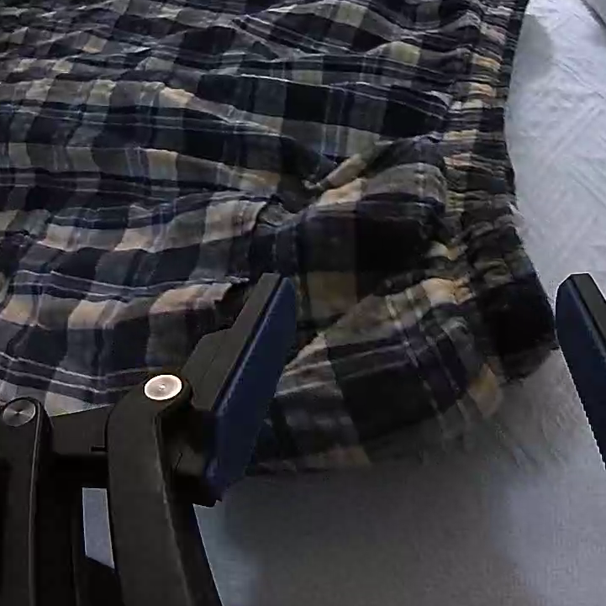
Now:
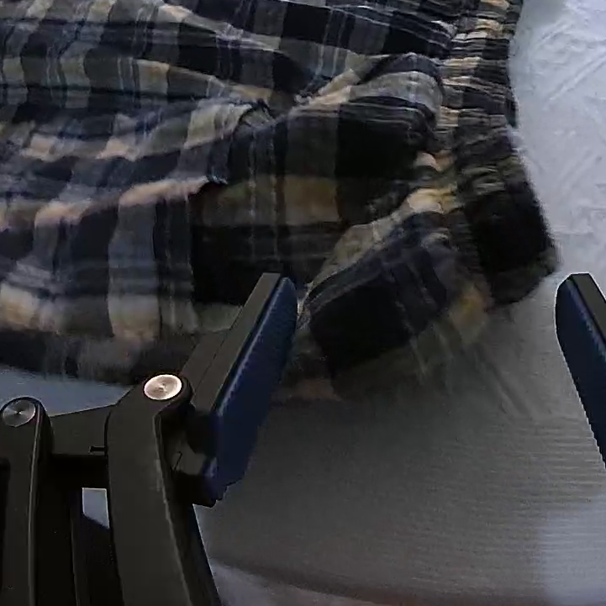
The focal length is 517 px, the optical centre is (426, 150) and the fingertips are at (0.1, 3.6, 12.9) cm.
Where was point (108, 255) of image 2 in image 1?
[147, 362]
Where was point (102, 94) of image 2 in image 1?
[112, 180]
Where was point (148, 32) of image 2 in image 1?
[152, 118]
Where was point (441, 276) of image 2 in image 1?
[463, 360]
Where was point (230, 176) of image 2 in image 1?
[252, 273]
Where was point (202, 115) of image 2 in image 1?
[219, 210]
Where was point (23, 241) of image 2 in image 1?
[56, 341]
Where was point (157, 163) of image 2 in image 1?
[178, 258]
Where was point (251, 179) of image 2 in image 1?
[273, 278]
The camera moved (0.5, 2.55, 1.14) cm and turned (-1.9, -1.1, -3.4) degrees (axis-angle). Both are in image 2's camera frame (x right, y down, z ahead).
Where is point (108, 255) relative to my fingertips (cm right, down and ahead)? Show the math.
Match in image 1: (147, 362)
Lens distortion: too large to triangulate
Depth by eye ≈ 13.9 cm
Right of the camera ≈ -10.1 cm
Down from the camera ≈ 3.4 cm
Offset = (right, down, depth) - fingertips = (-10.1, 3.4, 13.9) - (0.1, 3.6, 12.9) = (-10.2, -0.2, 1.0) cm
Between the fingers? no
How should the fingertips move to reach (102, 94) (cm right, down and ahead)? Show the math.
Match in image 1: (112, 180)
Lens distortion: too large to triangulate
Depth by eye ≈ 20.0 cm
Right of the camera ≈ -14.7 cm
Down from the camera ≈ -2.5 cm
Offset = (right, down, depth) - fingertips = (-14.7, -2.5, 20.0) - (0.1, 3.6, 12.9) = (-14.8, -6.1, 7.1) cm
Between the fingers? no
